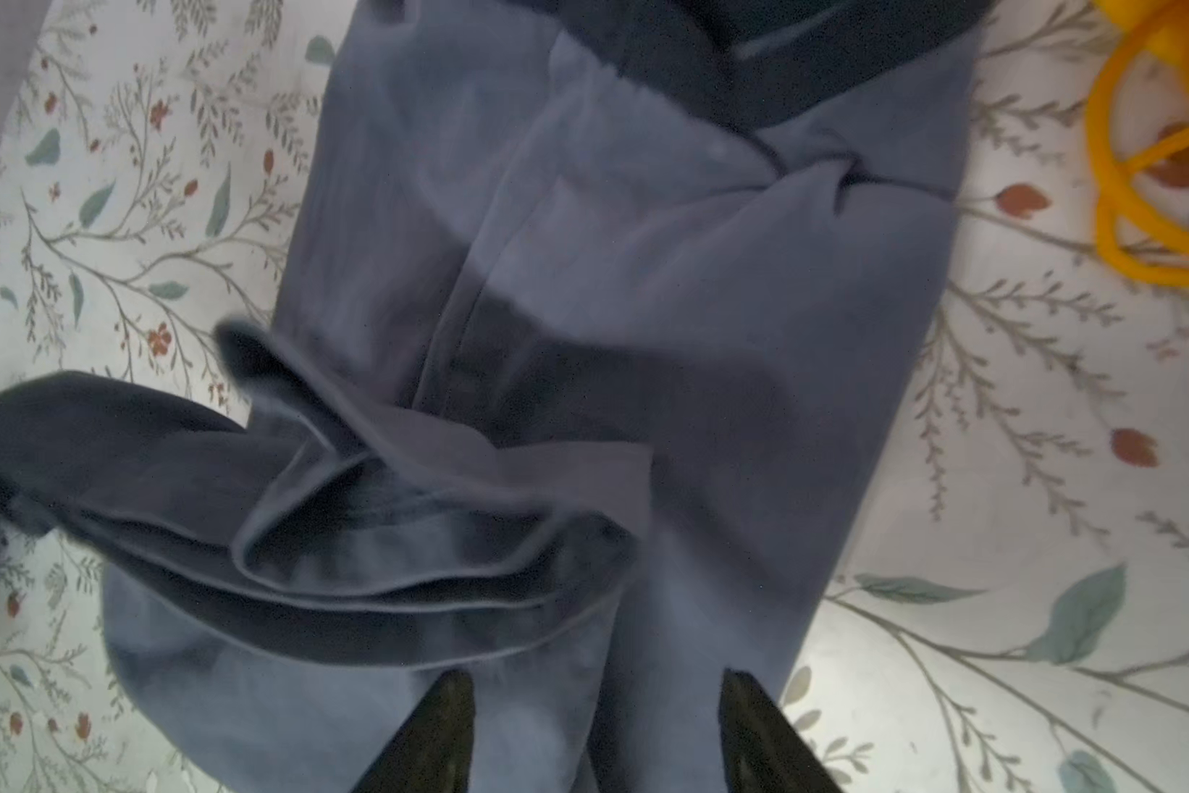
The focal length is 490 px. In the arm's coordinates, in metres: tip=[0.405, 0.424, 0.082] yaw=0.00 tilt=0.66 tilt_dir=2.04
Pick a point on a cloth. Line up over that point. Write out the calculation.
Cloth: at (575, 266)
Going straight down, the gripper lands at: (657, 629)
Gap right in the image ≈ -0.019 m
Gap up in the image ≈ 0.100 m
Image right, in the arm's axes = (cos(yaw), sin(yaw)) = (cos(0.00), sin(0.00)) = (1.000, 0.000)
Image up, in the arm's axes = (-sin(yaw), cos(yaw)) = (0.000, 1.000)
Move = gap right * image right + gap up * image up = -0.019 * (1.000, 0.000) + 0.100 * (0.000, 1.000) = (-0.019, 0.100) m
New position = tip + move = (0.405, 0.424) + (-0.019, 0.100) = (0.386, 0.524) m
Length of the move = sqrt((-0.019)^2 + 0.100^2) = 0.102 m
Lined up to begin with (within 0.02 m)? 0.102 >= 0.02, so no
